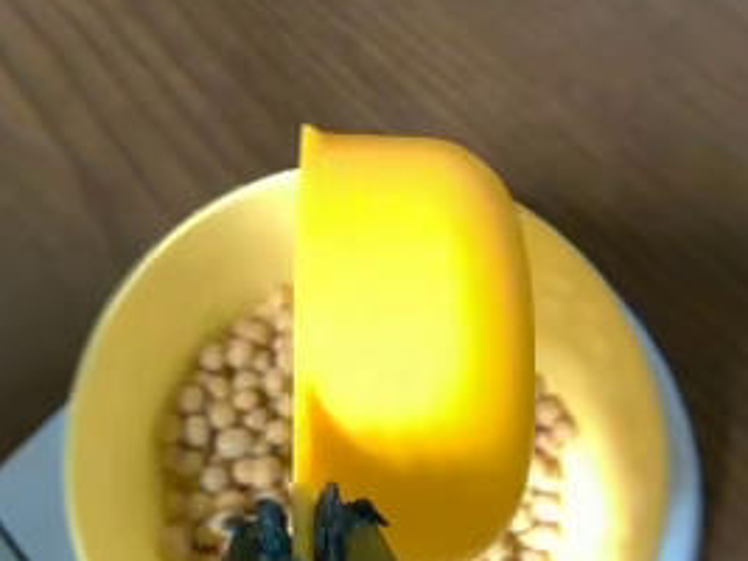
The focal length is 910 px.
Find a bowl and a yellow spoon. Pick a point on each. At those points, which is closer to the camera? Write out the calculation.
Bowl: at (197, 281), depth ≈ 20.9 cm
Yellow spoon: at (410, 242), depth ≈ 10.4 cm
Depths: 10.4 < 20.9
Closer to the camera: yellow spoon
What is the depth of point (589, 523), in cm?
19.2
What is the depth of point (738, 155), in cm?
26.9
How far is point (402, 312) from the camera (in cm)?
10.2
